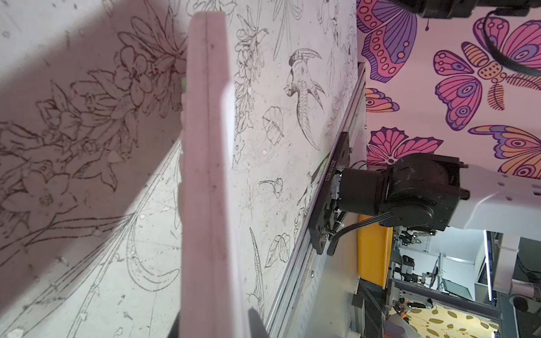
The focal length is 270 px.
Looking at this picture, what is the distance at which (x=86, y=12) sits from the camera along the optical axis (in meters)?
0.094

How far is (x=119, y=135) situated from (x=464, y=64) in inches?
25.97

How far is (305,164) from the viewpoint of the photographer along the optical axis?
0.353m

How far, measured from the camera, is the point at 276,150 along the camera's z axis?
269mm

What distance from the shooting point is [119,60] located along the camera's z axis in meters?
0.108

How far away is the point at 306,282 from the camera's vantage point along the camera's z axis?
0.389 metres

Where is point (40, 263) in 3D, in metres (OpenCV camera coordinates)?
(-0.083, 0.032, 0.086)

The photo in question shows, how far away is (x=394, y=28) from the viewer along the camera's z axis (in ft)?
1.933

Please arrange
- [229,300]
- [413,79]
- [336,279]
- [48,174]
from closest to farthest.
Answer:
[229,300] → [48,174] → [336,279] → [413,79]

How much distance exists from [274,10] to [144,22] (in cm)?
14.7

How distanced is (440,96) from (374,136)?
152 millimetres

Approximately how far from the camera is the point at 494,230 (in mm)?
387

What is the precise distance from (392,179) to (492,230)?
115 mm

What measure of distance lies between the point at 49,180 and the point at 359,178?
40.2cm

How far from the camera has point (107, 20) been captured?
0.332ft

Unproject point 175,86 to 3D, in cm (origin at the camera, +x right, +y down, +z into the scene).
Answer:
(-5.1, -4.1, 14.0)

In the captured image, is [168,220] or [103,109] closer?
[103,109]

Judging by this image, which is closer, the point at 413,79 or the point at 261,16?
the point at 261,16

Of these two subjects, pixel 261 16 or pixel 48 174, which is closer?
pixel 48 174

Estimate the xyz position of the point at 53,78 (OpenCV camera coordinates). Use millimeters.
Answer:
(-77, -30, 85)

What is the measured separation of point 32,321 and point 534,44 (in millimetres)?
715

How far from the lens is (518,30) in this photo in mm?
533

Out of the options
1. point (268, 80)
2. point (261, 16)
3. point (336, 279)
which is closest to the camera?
point (261, 16)
